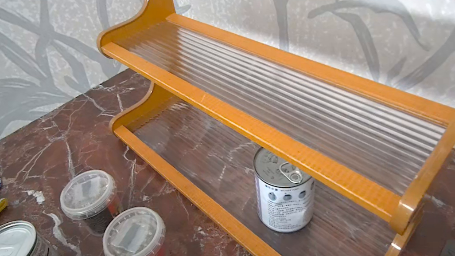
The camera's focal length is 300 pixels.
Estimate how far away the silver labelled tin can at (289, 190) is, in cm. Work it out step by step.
Real size ≈ 6.5 cm
Endpoints: (256, 190), (313, 190)
Size in pixels = 313 − 256 = 57 px
Depth = focal length × real size / size in pixels = 300 × 6.5 / 57 = 34.2 cm
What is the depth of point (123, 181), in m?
0.495
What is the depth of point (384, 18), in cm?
48.1
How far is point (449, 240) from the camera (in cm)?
37.0
